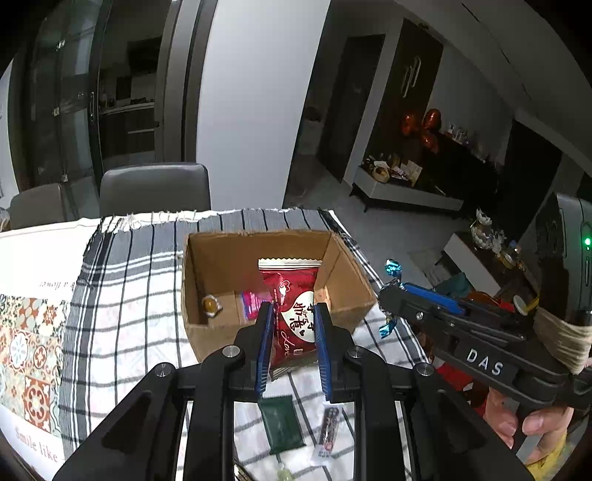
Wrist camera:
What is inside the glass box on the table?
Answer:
The box is cardboard, not glass.
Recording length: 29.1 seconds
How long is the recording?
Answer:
The recording is 29.1 seconds long.
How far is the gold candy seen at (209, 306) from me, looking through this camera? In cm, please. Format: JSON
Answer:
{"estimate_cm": 36.6}
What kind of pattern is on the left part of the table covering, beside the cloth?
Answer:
Ornate floral tile pattern
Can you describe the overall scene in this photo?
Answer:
A gripper holds a packet above an open box on a cloth-covered table, with a few other small wrapped items lying nearby. A second gripper device, held by a person's hand, reaches in from the right with a shiny wrapped candy. Behind the table are chairs, glass doors and a room with dark furniture.
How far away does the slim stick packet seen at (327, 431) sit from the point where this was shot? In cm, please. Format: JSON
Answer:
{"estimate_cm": 24.8}
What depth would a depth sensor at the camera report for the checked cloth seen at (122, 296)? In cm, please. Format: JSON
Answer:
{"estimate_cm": 34.6}
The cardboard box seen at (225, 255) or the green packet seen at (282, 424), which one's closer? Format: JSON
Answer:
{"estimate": "green packet"}
